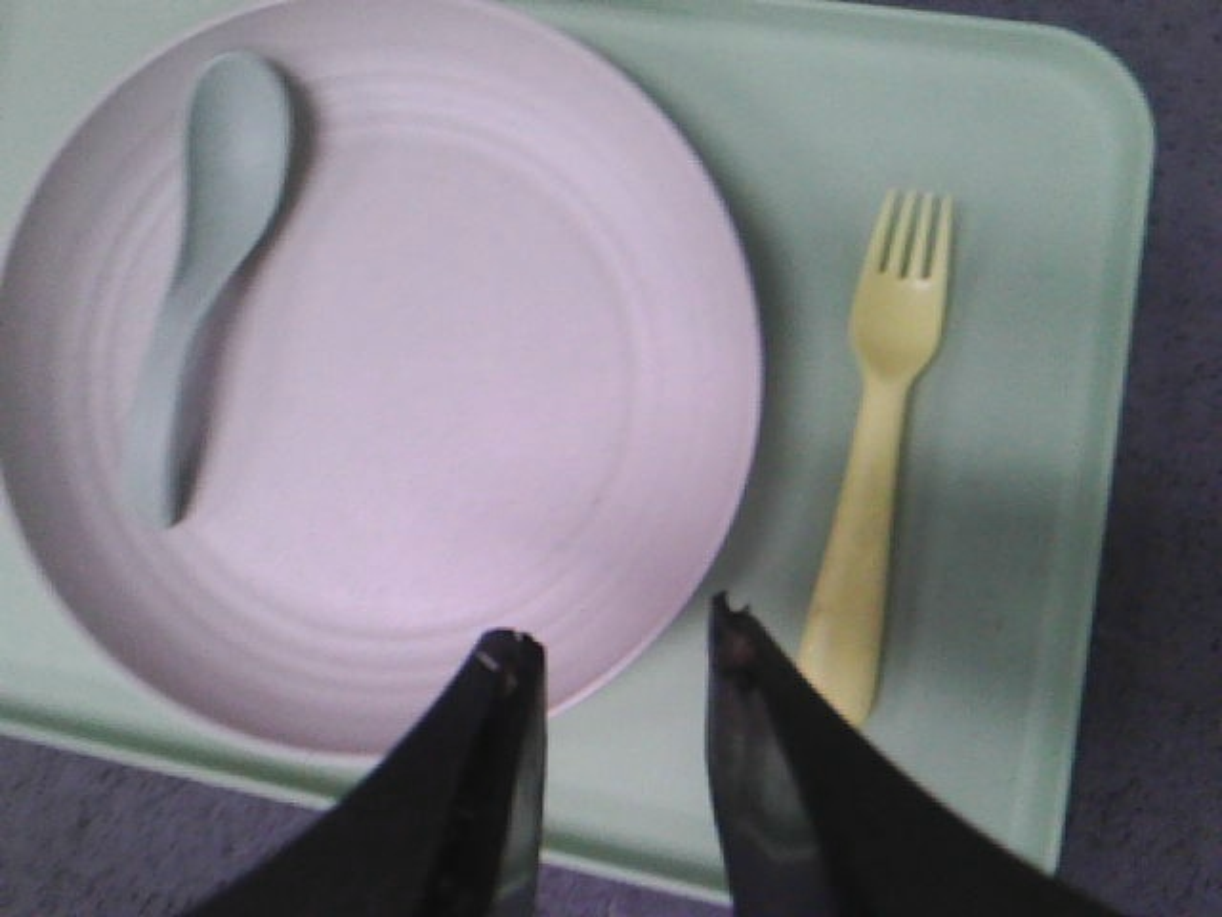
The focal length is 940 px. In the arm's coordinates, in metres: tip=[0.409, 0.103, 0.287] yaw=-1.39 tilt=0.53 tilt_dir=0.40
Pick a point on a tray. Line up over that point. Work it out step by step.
Tray: pixel (993, 230)
Spot straight below the gripper: (694, 628)
Gap right in the picture ≈ 0.092 m
Gap up in the picture ≈ 0.112 m
Picture right, in the arm's axes = (cos(yaw), sin(yaw)) = (cos(-1.39), sin(-1.39)) = (0.180, -0.984)
Picture up, in the arm's axes = (-sin(yaw), cos(yaw)) = (0.984, 0.180)
Move = gap right × picture right + gap up × picture up = 0.092 × (0.180, -0.984) + 0.112 × (0.984, 0.180) = (0.127, -0.070) m
Goal = tip + move = (0.409, 0.103) + (0.127, -0.070) = (0.536, 0.033) m
Distance to move = √(0.127² + (-0.070)²) = 0.145 m
Lined up already (within 0.02 m)? 0.145 ≥ 0.02, so no
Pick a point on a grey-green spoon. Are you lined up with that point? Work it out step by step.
Grey-green spoon: pixel (201, 251)
Spot straight below the gripper: (694, 628)
Gap right in the picture ≈ -0.145 m
Gap up in the picture ≈ 0.116 m
Picture right, in the arm's axes = (cos(yaw), sin(yaw)) = (cos(-1.39), sin(-1.39)) = (0.180, -0.984)
Picture up, in the arm's axes = (-sin(yaw), cos(yaw)) = (0.984, 0.180)
Move = gap right × picture right + gap up × picture up = -0.145 × (0.180, -0.984) + 0.116 × (0.984, 0.180) = (0.088, 0.164) m
Goal = tip + move = (0.409, 0.103) + (0.088, 0.164) = (0.497, 0.267) m
Distance to move = √(0.088² + 0.164²) = 0.186 m
Lined up (within 0.02 m)? 0.186 ≥ 0.02, so no
